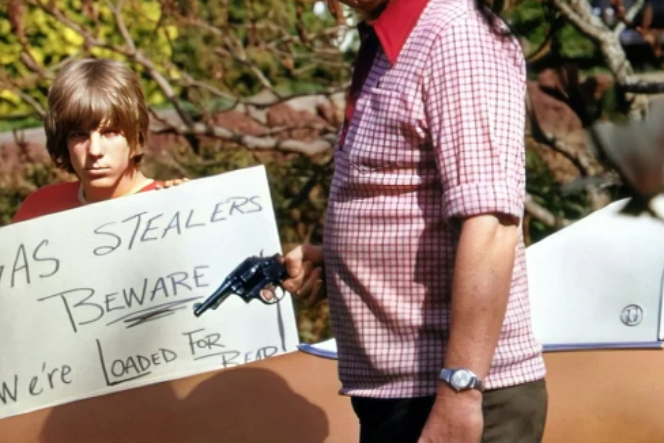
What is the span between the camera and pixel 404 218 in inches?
85.0

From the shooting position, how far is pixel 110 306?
307cm

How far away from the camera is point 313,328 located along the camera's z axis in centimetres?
565

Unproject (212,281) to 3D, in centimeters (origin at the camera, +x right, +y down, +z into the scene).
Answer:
(-28, 14, 311)

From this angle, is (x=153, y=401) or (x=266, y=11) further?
(x=266, y=11)

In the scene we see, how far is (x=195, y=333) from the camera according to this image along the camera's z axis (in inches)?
119

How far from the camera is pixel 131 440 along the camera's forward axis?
2.74 meters

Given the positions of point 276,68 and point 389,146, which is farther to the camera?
point 276,68

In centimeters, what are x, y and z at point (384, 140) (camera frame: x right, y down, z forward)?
(8, -13, 216)

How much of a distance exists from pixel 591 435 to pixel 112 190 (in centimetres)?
132

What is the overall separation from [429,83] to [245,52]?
3.74 m

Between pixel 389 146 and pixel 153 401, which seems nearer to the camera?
pixel 389 146

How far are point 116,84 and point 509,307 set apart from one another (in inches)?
53.9

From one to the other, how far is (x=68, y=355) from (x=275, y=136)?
2.62 m

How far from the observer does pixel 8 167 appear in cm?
664

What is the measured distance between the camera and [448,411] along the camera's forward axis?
2.06m

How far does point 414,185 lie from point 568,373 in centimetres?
69

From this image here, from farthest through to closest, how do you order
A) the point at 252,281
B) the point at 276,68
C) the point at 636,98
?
the point at 276,68
the point at 636,98
the point at 252,281

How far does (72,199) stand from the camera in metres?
3.31

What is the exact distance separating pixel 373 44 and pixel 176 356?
3.28 ft

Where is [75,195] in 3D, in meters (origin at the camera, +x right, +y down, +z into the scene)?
(-0.64, -0.07, 3.32)

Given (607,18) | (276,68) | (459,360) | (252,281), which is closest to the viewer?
(459,360)

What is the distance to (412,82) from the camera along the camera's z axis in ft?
7.02
